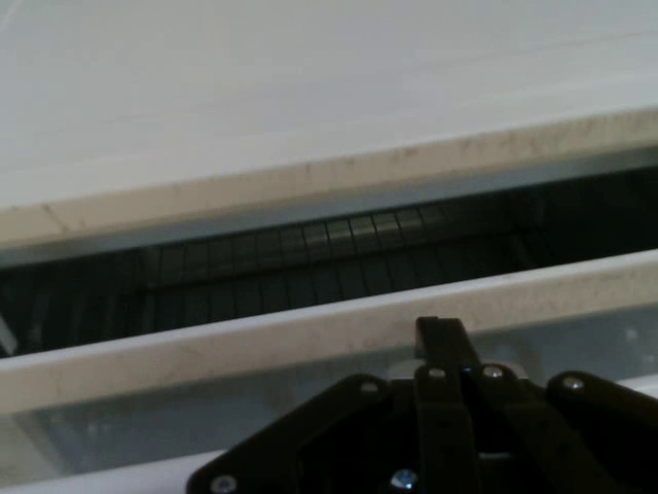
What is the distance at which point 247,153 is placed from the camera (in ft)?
0.792

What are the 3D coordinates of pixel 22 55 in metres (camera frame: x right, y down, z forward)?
(-0.163, -0.101, 0.332)

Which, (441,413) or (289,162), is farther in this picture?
(289,162)

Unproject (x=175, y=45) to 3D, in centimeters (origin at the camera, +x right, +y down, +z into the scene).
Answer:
(-8.0, -10.4, 32.4)

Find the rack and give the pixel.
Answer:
[309, 258]

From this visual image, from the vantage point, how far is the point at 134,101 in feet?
0.923

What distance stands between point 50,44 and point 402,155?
0.218 m

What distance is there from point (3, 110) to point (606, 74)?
26.4 centimetres

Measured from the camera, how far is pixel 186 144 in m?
0.251

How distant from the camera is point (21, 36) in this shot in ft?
1.152

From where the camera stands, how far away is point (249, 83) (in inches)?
11.19

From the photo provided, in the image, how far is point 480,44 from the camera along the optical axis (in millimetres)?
290

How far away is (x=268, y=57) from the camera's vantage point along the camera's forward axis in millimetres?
304

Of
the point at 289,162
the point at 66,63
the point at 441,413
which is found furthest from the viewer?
the point at 66,63

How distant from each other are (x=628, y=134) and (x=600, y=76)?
0.096 feet

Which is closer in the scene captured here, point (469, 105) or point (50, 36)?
point (469, 105)

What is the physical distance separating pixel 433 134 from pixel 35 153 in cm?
16.0

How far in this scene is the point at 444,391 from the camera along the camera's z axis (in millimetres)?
127
